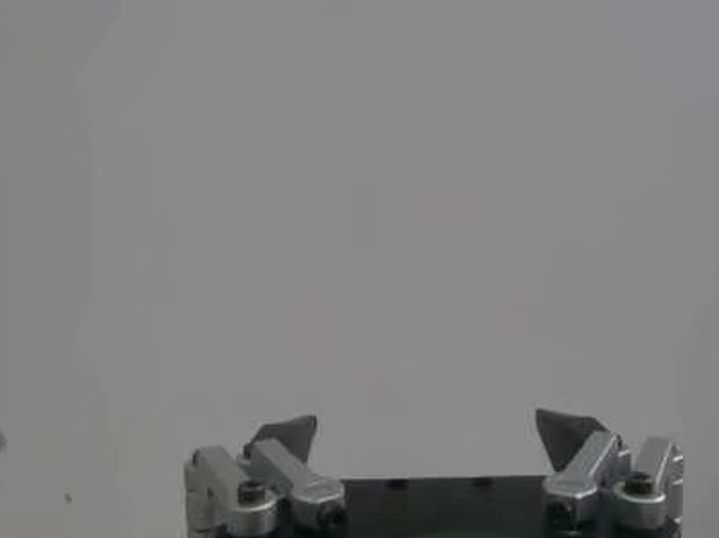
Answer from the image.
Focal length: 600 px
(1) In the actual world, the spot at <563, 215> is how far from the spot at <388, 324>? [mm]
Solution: 177 mm.
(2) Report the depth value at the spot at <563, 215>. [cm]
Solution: 49.8 cm.
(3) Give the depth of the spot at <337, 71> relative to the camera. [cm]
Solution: 54.0 cm.
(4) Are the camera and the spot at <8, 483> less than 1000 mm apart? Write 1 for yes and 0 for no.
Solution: 1
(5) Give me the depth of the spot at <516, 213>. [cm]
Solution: 50.1 cm.
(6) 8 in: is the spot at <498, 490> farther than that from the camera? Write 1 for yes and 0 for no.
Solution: 0
